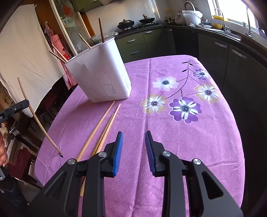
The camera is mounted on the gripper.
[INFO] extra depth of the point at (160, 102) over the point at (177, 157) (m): 0.159
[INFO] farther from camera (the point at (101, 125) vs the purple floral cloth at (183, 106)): point at (101, 125)
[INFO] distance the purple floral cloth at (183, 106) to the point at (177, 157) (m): 0.156
